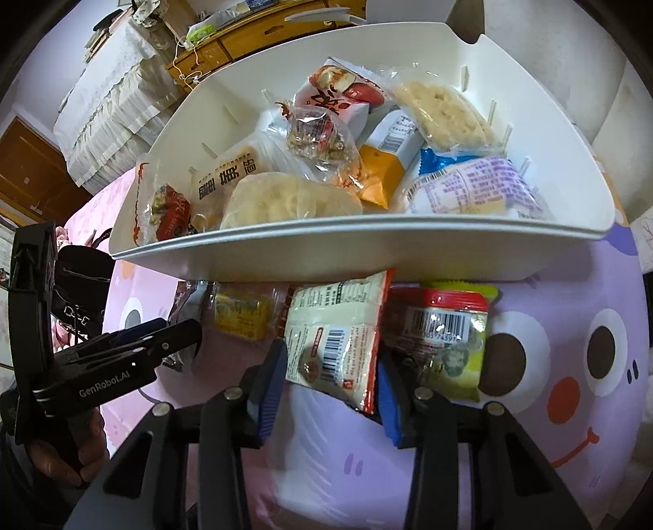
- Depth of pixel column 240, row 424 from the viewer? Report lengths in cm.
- Its depth is about 6.7 cm.
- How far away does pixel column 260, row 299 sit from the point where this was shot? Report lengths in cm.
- Roughly 16.9 cm from the viewpoint.
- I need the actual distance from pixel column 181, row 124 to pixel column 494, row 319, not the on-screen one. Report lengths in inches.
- 12.9 in or so.
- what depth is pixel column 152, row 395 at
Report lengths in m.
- About 0.193 m from the camera.
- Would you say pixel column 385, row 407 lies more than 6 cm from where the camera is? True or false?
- true
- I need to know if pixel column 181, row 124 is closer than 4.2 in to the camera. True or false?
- false
